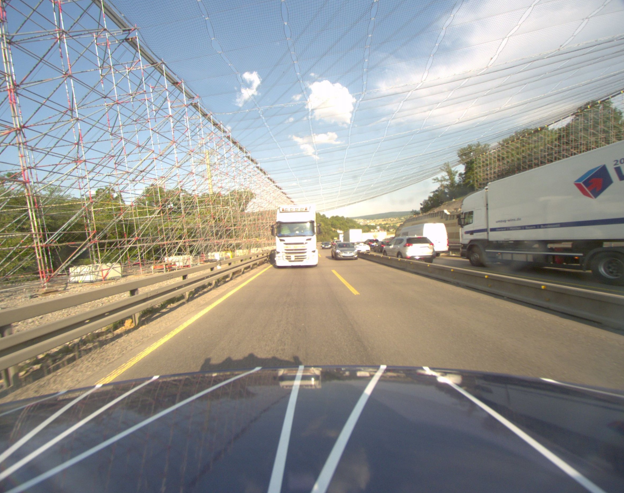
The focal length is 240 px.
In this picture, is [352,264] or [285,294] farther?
[352,264]

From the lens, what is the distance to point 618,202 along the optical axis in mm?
6908

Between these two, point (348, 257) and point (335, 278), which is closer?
point (335, 278)

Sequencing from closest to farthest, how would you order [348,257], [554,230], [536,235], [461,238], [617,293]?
[617,293] → [554,230] → [536,235] → [461,238] → [348,257]

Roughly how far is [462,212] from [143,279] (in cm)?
1812

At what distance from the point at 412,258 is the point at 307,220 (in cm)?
598

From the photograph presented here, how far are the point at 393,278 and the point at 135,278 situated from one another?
47.0ft

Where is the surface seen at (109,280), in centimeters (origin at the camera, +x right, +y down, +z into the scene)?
(-1111, 188, 1279)

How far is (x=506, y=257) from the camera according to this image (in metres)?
10.7

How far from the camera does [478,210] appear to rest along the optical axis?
40.6 ft

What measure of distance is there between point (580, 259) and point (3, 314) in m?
18.0

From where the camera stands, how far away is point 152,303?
14.9ft

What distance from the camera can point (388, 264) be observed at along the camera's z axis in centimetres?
1439

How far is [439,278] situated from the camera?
893cm

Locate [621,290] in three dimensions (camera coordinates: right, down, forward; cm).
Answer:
(845, 121, 701)

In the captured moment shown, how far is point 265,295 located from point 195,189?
23883 mm

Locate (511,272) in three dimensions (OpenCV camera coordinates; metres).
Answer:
(8.76, 1.14, 11.07)

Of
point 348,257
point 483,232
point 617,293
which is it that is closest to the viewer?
point 617,293

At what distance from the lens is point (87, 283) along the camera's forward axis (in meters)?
12.4

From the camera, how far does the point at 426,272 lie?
9856 mm

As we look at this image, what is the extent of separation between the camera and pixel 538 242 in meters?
9.18

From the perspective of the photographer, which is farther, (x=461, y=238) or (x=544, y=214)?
(x=461, y=238)

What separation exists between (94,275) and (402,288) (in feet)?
49.8
